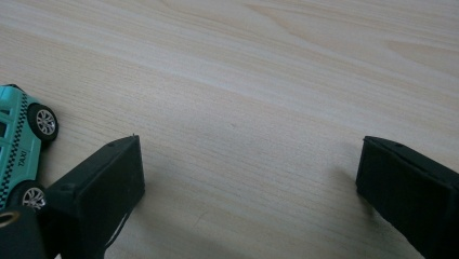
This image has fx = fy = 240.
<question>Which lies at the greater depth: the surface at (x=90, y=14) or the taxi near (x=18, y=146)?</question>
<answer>surface at (x=90, y=14)</answer>
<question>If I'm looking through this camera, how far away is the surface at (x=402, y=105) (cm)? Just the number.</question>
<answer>12</answer>
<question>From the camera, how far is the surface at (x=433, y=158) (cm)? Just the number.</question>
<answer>10</answer>
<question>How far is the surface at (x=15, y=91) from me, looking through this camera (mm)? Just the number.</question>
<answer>94</answer>
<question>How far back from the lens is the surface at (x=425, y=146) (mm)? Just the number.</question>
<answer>108</answer>
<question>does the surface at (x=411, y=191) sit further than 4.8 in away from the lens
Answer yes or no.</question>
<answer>No.</answer>
